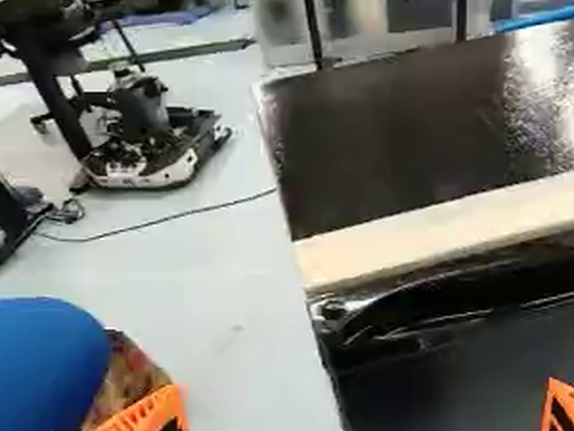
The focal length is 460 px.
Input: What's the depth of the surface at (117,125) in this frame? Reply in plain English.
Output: Looks like 2.33 m.
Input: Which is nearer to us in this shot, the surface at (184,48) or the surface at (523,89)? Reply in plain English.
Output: It looks like the surface at (523,89) is nearer.
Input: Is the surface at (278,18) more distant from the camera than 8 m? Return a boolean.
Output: False
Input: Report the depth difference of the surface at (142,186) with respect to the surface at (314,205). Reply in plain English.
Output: That's about 1.84 m.
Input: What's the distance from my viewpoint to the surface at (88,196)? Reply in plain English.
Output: Depth: 2.29 m.
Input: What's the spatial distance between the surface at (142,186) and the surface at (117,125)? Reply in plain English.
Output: The distance is about 0.35 m.
